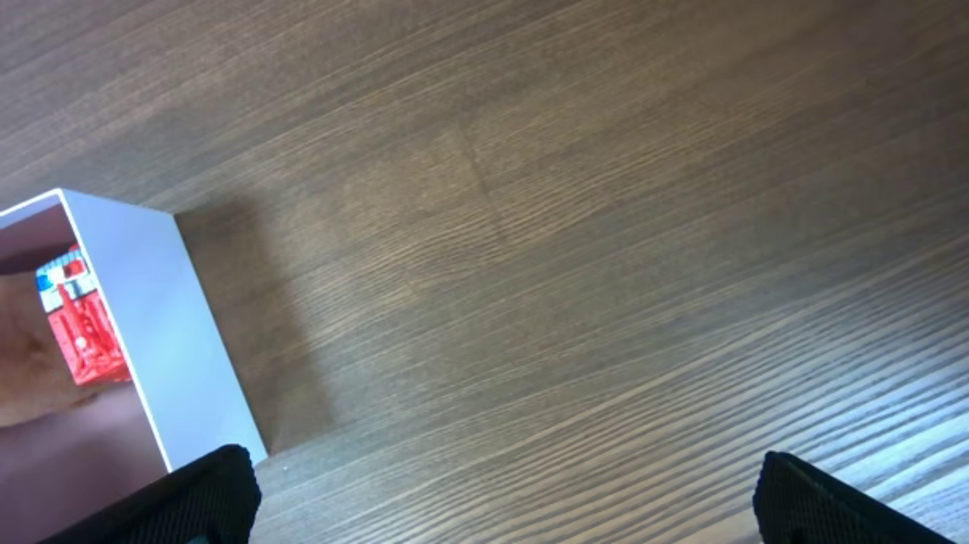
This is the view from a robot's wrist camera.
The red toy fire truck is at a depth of 0.299 m.
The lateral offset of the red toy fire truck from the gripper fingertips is 0.258 m to the left.
